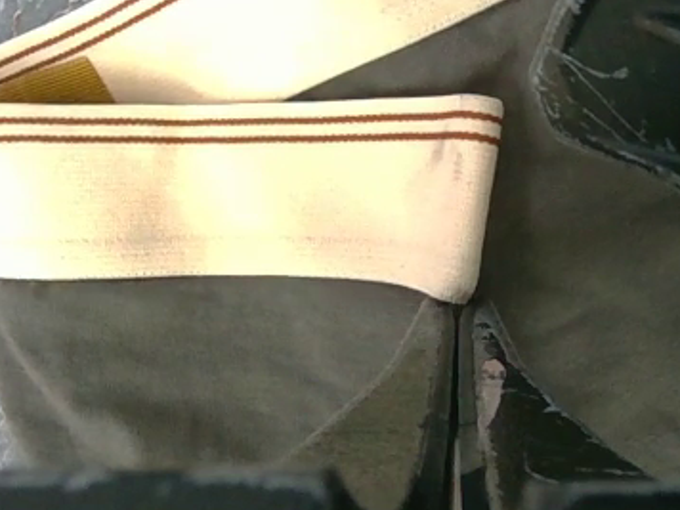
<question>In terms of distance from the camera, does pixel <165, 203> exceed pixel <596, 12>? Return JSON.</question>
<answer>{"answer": true}</answer>
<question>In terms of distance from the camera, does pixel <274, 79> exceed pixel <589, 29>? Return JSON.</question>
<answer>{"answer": true}</answer>
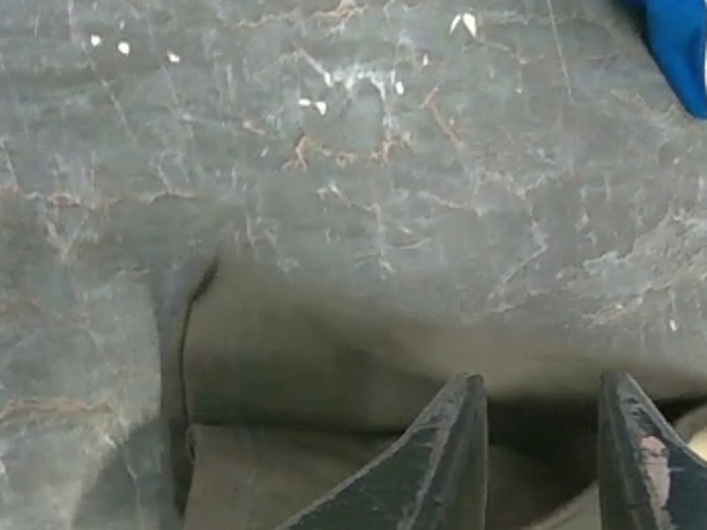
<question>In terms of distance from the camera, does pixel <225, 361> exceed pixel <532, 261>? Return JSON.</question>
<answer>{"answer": false}</answer>
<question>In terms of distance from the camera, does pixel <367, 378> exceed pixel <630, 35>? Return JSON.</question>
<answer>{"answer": false}</answer>
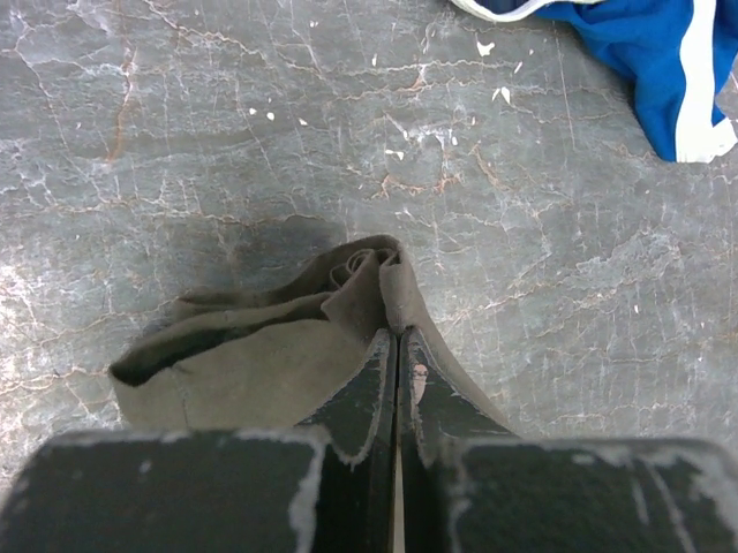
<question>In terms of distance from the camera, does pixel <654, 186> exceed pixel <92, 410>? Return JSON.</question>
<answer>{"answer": true}</answer>
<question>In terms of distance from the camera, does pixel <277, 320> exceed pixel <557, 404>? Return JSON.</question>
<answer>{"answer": false}</answer>
